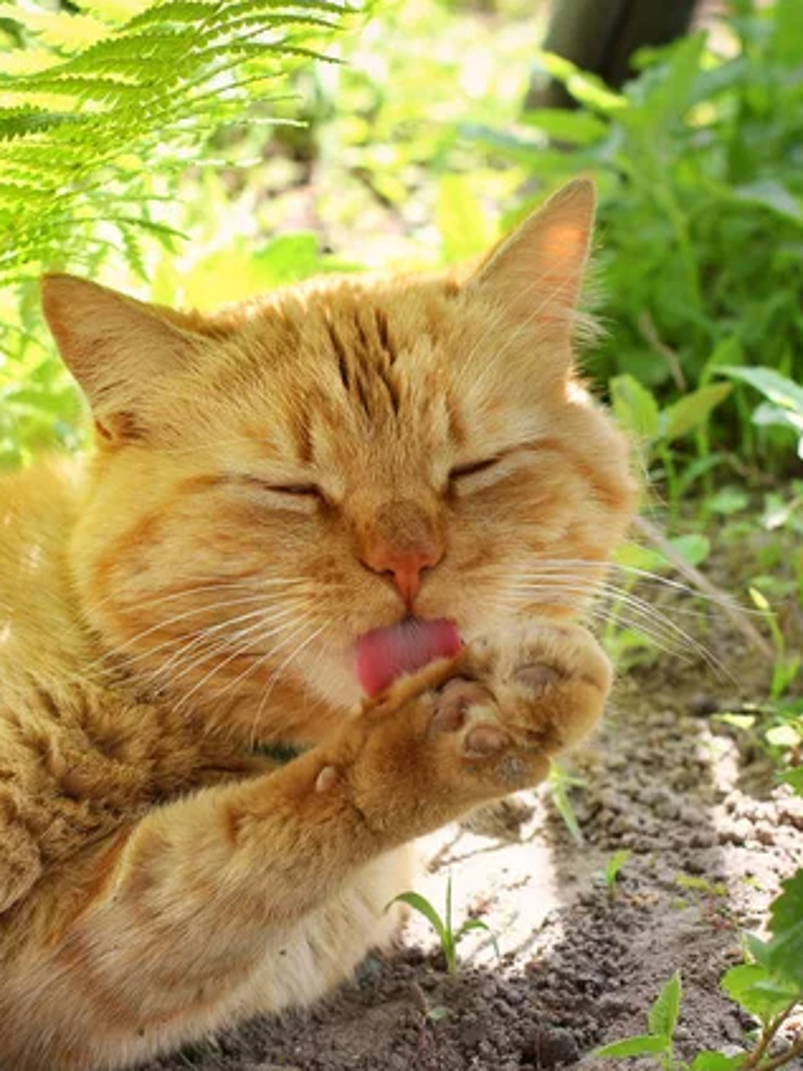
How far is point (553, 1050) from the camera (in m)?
2.301
